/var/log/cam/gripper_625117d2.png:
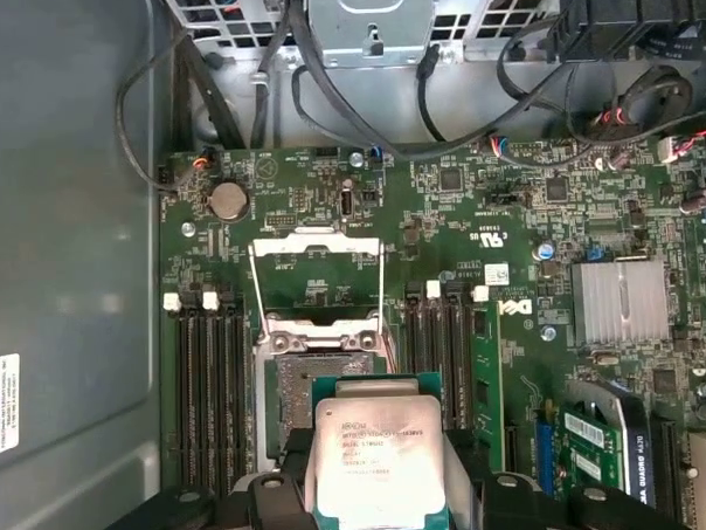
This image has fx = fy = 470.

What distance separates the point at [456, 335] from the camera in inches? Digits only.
9.7
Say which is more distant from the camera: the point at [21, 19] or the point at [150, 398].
point at [150, 398]
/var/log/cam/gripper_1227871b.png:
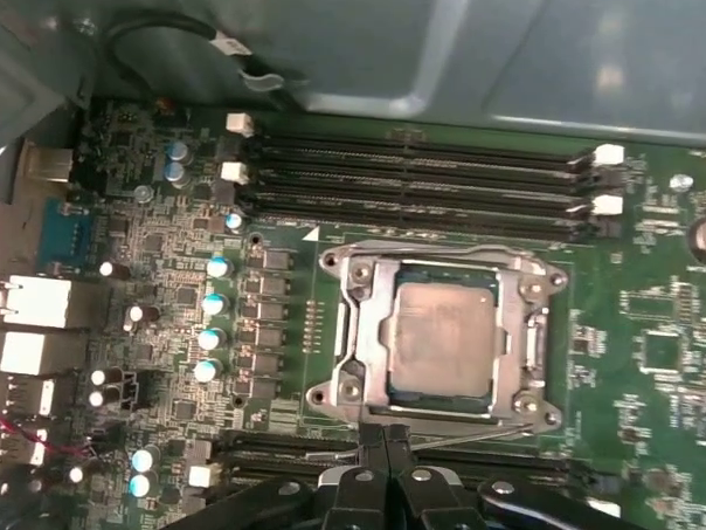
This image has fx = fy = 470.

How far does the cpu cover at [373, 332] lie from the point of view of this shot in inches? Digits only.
7.2
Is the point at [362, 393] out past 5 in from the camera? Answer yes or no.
Yes.
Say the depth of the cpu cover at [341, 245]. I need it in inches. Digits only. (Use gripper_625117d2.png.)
10.0
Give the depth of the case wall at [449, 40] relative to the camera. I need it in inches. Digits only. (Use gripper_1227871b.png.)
5.7
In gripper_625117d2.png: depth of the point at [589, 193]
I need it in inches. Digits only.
10.0
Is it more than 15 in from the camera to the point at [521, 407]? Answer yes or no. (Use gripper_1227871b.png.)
No.
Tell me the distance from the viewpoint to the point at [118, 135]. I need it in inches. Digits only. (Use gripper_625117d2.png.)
8.7
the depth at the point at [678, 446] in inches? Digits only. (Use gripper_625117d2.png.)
9.6
